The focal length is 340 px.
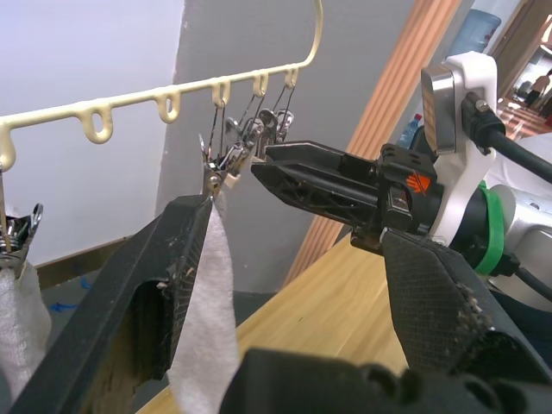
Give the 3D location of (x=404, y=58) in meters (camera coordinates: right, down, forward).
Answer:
(0.153, -0.176, 0.401)

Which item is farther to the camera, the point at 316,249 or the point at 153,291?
the point at 316,249

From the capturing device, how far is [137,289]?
0.199 feet

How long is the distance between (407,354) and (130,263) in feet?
0.22

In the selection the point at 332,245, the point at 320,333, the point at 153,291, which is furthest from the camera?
the point at 332,245

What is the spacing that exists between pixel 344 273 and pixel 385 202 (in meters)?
0.34

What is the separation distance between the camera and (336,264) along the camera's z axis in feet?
1.68

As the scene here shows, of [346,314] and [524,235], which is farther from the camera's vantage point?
[346,314]

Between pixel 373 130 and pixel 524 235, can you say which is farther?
pixel 373 130

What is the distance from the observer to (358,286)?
0.48 metres

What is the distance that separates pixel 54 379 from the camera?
51mm

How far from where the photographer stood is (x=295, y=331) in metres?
0.39

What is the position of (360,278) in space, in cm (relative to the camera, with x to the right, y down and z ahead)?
(12.3, 10.5, 49.3)

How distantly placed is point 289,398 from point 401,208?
13.8cm

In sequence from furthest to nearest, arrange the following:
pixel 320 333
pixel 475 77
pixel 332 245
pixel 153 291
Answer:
1. pixel 332 245
2. pixel 320 333
3. pixel 475 77
4. pixel 153 291

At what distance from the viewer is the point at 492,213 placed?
0.605ft

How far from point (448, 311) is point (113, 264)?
6.8cm

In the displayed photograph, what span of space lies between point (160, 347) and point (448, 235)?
0.525 ft

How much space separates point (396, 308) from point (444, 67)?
125 millimetres

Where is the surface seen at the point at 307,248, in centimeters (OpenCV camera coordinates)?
(5.7, 7.7, 61.0)

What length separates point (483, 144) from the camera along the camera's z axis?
0.474ft

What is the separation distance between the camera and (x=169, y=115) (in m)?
0.14

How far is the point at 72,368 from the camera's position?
2.08 inches
